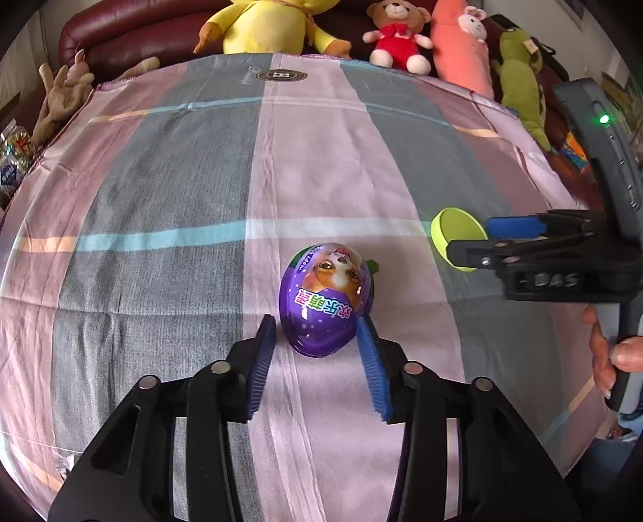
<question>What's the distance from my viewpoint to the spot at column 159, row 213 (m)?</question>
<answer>0.159 meters or so.</answer>
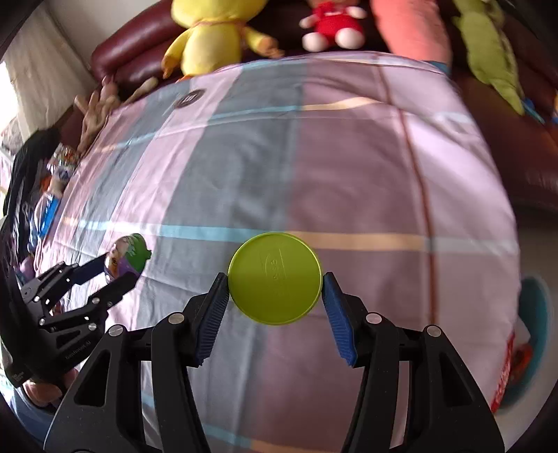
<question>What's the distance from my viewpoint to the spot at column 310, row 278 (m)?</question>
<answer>0.111 meters or so.</answer>
